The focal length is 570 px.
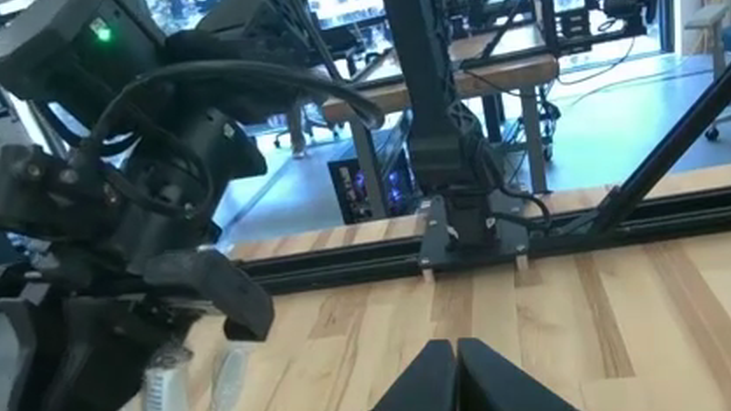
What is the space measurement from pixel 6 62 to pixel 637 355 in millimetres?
453

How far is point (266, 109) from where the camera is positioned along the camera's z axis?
0.356m

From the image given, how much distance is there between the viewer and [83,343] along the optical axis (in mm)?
255

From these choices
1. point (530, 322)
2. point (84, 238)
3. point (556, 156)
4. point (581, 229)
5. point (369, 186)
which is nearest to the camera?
point (84, 238)

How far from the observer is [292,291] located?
709 millimetres

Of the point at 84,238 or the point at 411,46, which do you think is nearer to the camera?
the point at 84,238

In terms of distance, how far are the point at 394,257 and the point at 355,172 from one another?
1.812m

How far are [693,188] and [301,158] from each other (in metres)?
3.948

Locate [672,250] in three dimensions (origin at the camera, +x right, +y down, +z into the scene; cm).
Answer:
(31.9, 4.7, 56.4)

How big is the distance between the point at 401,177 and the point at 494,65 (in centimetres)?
74.6

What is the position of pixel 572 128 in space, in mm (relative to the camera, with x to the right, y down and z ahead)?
(1282, -473, 3458)

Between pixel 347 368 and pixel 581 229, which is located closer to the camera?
pixel 347 368

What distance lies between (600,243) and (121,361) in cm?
50.5

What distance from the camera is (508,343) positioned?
49.4 cm

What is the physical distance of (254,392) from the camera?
1.740ft

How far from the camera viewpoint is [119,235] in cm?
27.6

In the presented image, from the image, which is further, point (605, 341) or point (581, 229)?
point (581, 229)

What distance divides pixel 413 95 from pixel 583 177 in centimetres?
237.9

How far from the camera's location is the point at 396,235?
0.781m

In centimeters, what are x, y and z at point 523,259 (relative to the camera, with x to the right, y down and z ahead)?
(17.4, 6.0, 60.8)

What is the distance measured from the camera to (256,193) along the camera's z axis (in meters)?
3.889

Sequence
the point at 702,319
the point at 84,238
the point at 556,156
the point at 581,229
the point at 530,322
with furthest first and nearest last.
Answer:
the point at 556,156 → the point at 581,229 → the point at 530,322 → the point at 702,319 → the point at 84,238

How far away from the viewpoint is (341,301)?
2.138 feet
